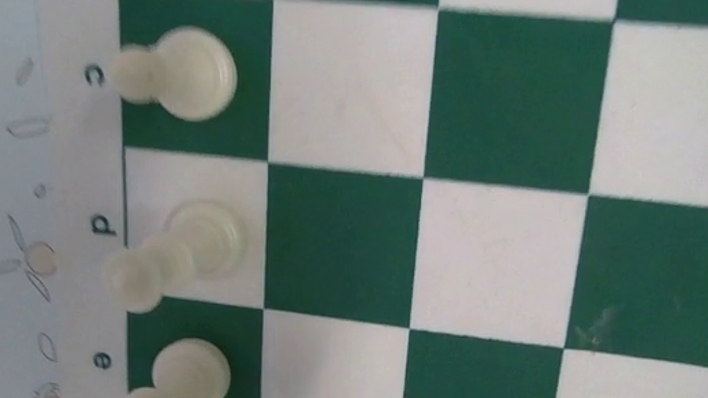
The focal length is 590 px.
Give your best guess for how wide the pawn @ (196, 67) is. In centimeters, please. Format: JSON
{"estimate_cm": 1.9}
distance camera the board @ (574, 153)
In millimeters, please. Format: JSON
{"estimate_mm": 131}
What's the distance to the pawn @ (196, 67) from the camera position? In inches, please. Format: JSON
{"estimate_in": 5.1}
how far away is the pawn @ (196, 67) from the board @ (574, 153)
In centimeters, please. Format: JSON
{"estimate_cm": 8.6}
